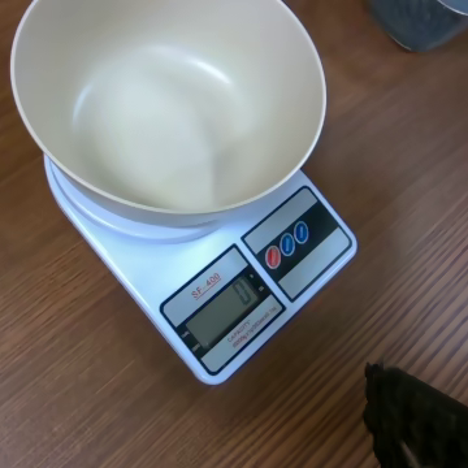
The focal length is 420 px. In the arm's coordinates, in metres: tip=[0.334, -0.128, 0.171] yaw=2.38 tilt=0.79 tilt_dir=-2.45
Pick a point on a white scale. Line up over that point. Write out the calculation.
White scale: pixel (221, 278)
Spot straight below the gripper: (142, 381)
Offset right in the image ≈ 0.048 m
Offset up in the image ≈ 0.064 m
Image right, in the arm's axes = (cos(yaw), sin(yaw)) = (cos(2.38), sin(2.38)) = (-0.724, 0.690)
Image up, in the arm's axes = (-sin(yaw), cos(yaw)) = (-0.690, -0.724)
Move = offset right × image right + offset up × image up = 0.048 × (-0.724, 0.690) + 0.064 × (-0.690, -0.724) = (-0.079, -0.013) m
Target = tip + move = (0.334, -0.128) + (-0.079, -0.013) = (0.255, -0.141) m
Length of the move = √((-0.079)² + (-0.013)²) = 0.080 m
Lined up already (within 0.02 m)? 0.080 ≥ 0.02, so no
